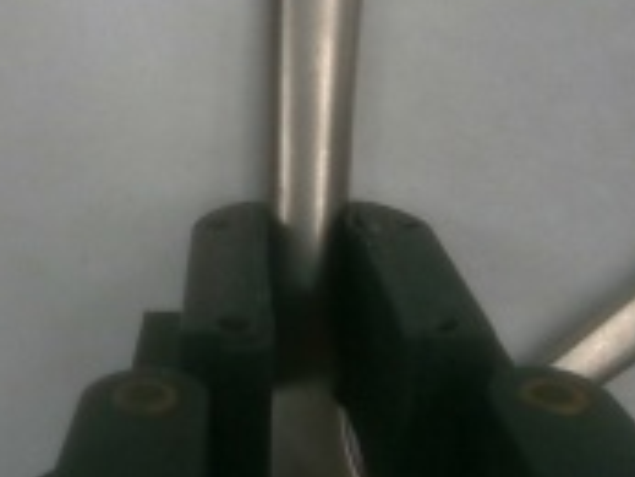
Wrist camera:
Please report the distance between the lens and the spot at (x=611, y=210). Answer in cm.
~11.3 centimeters
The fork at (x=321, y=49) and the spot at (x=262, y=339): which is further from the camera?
The fork at (x=321, y=49)
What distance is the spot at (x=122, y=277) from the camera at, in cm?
~10.7 centimeters
